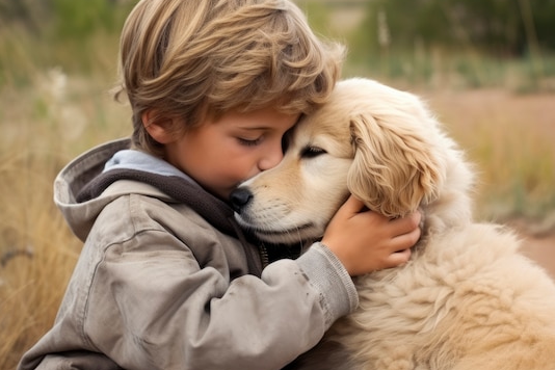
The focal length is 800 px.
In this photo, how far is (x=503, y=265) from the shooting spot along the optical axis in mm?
2419

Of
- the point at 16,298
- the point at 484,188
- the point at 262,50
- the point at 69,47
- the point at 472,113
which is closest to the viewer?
the point at 262,50

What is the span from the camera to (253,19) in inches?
97.3

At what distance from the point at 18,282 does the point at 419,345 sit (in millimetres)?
1895

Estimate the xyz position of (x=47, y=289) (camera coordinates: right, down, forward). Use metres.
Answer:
(-0.97, 0.44, 3.40)

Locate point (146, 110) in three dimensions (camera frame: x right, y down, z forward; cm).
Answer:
(-42, -24, 255)

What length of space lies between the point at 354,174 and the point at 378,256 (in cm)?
26

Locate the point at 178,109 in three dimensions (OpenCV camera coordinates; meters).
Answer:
(-0.30, -0.23, 2.47)

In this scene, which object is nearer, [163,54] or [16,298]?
[163,54]

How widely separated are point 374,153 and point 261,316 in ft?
2.11

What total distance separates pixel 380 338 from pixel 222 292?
1.72 ft

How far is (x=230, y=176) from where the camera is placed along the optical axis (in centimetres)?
254

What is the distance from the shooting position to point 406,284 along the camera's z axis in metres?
2.44

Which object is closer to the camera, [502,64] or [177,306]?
[177,306]

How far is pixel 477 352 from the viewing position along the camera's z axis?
2257 millimetres

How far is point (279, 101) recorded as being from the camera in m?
2.49

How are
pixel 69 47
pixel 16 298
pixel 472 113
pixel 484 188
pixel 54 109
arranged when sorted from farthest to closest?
pixel 69 47 > pixel 472 113 > pixel 484 188 > pixel 54 109 > pixel 16 298

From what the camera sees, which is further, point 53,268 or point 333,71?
point 53,268

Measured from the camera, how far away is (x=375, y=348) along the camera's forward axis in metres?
2.37

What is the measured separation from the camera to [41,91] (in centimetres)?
495

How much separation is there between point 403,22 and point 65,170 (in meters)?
10.4

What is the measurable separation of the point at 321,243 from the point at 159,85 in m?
0.69

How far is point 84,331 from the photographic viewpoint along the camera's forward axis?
87.4 inches
